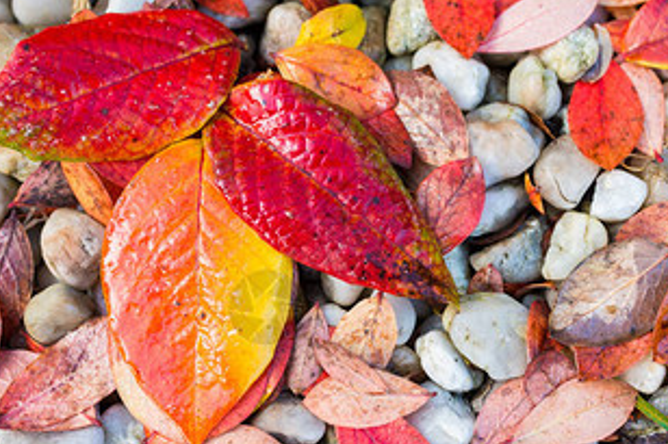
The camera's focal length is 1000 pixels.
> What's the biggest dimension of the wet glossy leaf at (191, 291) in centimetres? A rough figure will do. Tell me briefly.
Roughly 7 centimetres at its longest.
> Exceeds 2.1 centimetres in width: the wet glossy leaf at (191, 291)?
yes
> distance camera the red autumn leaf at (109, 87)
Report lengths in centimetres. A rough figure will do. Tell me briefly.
Its depth is about 26 centimetres.
